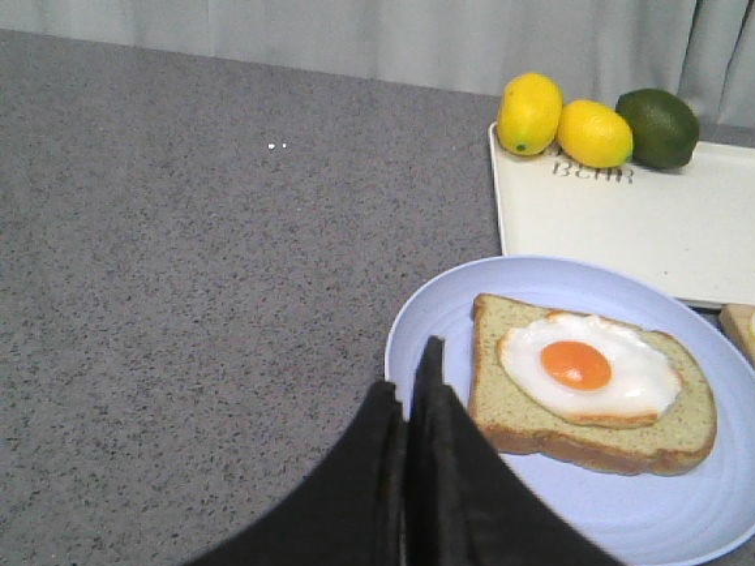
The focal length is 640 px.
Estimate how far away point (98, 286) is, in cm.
42.4
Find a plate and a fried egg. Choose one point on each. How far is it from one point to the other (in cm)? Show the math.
Plate: at (659, 522), depth ≈ 33.7 cm
Fried egg: at (587, 365), depth ≈ 36.8 cm
Offset in the image plane ≈ 8.3 cm
Depth offset = 36.8 − 33.7 = 3.1 cm
Straight-line distance = √(offset in the image plane² + depth offset²) = √(8.3² + 3.1²) = 8.9 cm
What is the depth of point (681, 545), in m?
0.316
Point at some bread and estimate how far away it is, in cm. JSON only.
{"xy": [670, 446], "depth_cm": 35.1}
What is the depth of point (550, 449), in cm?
35.2
